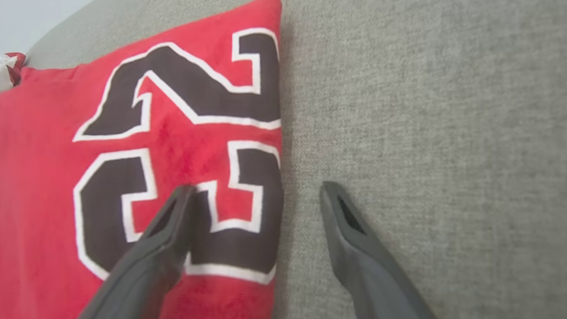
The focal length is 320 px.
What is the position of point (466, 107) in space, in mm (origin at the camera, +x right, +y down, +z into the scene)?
(48, -14, 86)

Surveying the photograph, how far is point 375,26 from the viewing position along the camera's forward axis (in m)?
0.11

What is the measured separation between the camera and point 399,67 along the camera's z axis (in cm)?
10.1

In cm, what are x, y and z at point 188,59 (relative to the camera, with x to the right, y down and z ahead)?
(-3.5, -3.7, 11.9)

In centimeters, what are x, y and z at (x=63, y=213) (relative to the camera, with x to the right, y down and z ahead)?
(-8.1, 2.0, 11.2)

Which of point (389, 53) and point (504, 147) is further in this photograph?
point (389, 53)

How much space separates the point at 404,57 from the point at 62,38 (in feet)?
1.26

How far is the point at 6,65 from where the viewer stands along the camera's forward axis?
36.9 cm

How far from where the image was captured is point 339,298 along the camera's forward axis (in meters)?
0.08

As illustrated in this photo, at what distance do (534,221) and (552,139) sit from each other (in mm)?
19

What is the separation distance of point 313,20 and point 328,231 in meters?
0.09

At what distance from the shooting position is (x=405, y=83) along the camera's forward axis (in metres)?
0.10

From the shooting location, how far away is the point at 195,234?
0.10 meters

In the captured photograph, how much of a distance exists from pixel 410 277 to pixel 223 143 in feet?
0.22

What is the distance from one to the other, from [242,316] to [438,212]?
0.06m

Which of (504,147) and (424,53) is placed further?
(424,53)

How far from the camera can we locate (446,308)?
0.231ft

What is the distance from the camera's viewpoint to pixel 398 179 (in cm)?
8.7

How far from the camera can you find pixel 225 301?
0.09 metres

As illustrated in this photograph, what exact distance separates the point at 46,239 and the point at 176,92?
76 millimetres

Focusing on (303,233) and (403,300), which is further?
(303,233)
